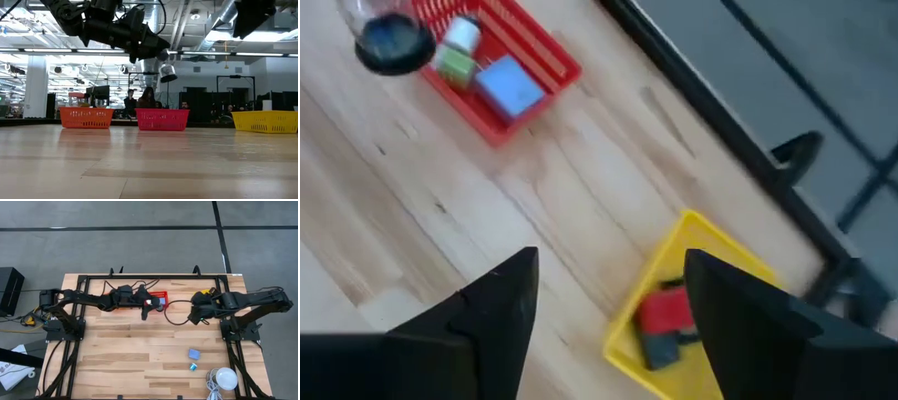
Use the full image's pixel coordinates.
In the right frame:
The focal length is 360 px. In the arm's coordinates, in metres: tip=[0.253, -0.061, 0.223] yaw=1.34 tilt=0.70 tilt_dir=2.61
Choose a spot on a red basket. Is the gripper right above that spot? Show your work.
Red basket: at (557, 53)
Where the gripper would land: (525, 296)
Offset right in the image ≈ 0.013 m
Offset up in the image ≈ 0.225 m
Image right, in the arm's axes = (cos(yaw), sin(yaw)) = (cos(1.34), sin(1.34)) = (0.229, 0.973)
Image up, in the arm's axes = (-sin(yaw), cos(yaw)) = (-0.973, 0.229)
Move = offset right * image right + offset up * image up = 0.013 * (0.229, 0.973) + 0.225 * (-0.973, 0.229) = (-0.216, 0.064) m
Goal = tip + move = (0.253, -0.061) + (-0.216, 0.064) = (0.037, 0.003) m
Length of the move = sqrt((-0.216)^2 + 0.064^2) = 0.225 m
Lined up (within 0.02 m)? 0.225 >= 0.02, so no
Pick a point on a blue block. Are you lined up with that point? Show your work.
Blue block: at (509, 84)
Where the gripper would land: (525, 296)
Offset right in the image ≈ -0.029 m
Offset up in the image ≈ 0.197 m
Image right, in the arm's axes = (cos(yaw), sin(yaw)) = (cos(1.34), sin(1.34)) = (0.229, 0.973)
Image up, in the arm's axes = (-sin(yaw), cos(yaw)) = (-0.973, 0.229)
Move = offset right * image right + offset up * image up = -0.029 * (0.229, 0.973) + 0.197 * (-0.973, 0.229) = (-0.198, 0.017) m
Goal = tip + move = (0.253, -0.061) + (-0.198, 0.017) = (0.055, -0.044) m
Length of the move = sqrt((-0.198)^2 + 0.017^2) = 0.199 m
Lined up (within 0.02 m)? 0.199 >= 0.02, so no
